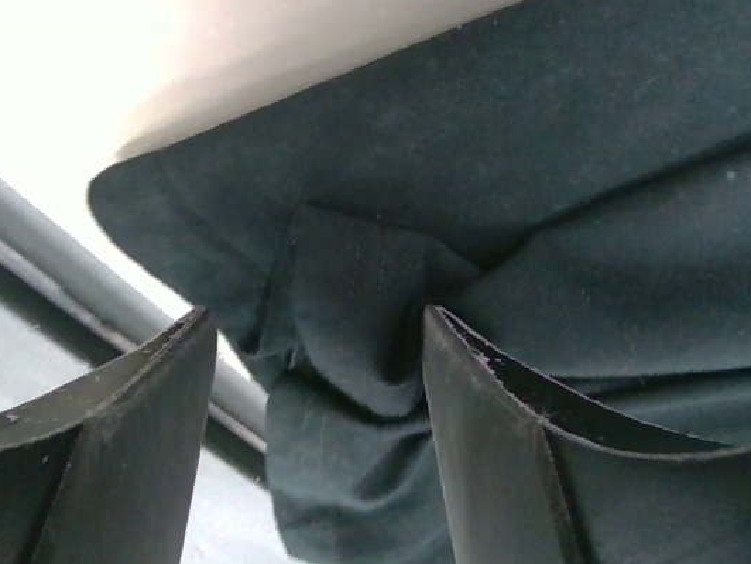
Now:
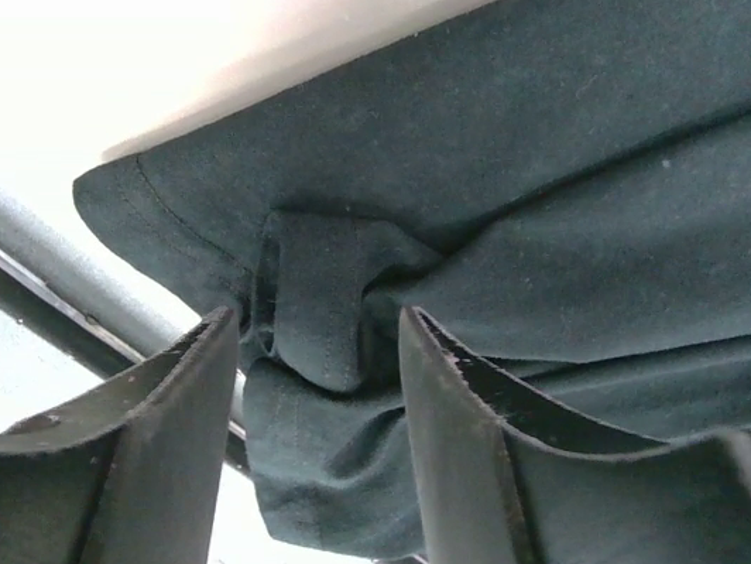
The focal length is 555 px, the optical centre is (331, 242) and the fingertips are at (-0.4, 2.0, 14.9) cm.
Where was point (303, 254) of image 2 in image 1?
[329, 260]
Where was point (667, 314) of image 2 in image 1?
[740, 337]
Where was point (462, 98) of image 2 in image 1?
[508, 97]
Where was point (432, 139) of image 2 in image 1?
[474, 142]
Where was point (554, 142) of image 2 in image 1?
[605, 147]
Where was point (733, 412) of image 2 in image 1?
out of view
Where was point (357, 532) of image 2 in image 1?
[382, 555]
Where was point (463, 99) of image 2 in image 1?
[510, 99]
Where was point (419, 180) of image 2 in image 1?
[458, 186]
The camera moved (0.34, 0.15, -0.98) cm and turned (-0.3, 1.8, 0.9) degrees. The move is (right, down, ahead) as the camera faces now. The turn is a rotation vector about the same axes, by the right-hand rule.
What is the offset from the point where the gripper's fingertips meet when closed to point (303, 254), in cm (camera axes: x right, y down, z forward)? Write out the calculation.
Same point in image 1: (329, 260)
Lens distortion: small
Corrected for the turn = (329, 260) rotated by (0.3, -1.8, -0.9) degrees = (312, 257)
Parallax in x = 312 − 303 = 9 px, too small to triangulate
Depth ≈ 15.0 cm
Right of the camera = (x − centre x) × depth / focal length = (303 − 331) × 15.0 / 555 = -0.8 cm
Down from the camera = (y − centre y) × depth / focal length = (254 − 242) × 15.0 / 555 = 0.3 cm
From the fingertips = (right, down, depth) − fingertips = (-0.8, 0.3, 15.0) − (-0.4, 2.0, 14.9) = (-0.4, -1.7, 0.1) cm
If I closed now, would that point be between the fingertips? maybe
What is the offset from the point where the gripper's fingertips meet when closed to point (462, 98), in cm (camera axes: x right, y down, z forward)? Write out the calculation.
Same point in image 1: (508, 97)
Lens distortion: small
Corrected for the turn = (508, 97) rotated by (0.3, -1.8, -0.9) degrees = (487, 93)
Parallax in x = 487 − 462 = 25 px
Pixels from centre = 487 − 331 = 156 px
Depth = (focal length × move right − pixels from centre × move ahead) / parallax = (555 × 0.34 − 156 × (-0.98)) / 25 = (188.7 − (-152.88)) / 25 = 341.58 / 25 = 13.7 cm
Right of the camera = (x − centre x) × depth / focal length = (462 − 331) × 13.7 / 555 = 3.2 cm
Down from the camera = (y − centre y) × depth / focal length = (98 − 242) × 13.7 / 555 = -3.6 cm
From the fingertips = (right, down, depth) − fingertips = (3.2, -3.6, 13.7) − (-0.4, 2.0, 14.9) = (3.6, -5.6, -1.2) cm
If I closed now, would that point be between the fingertips? no
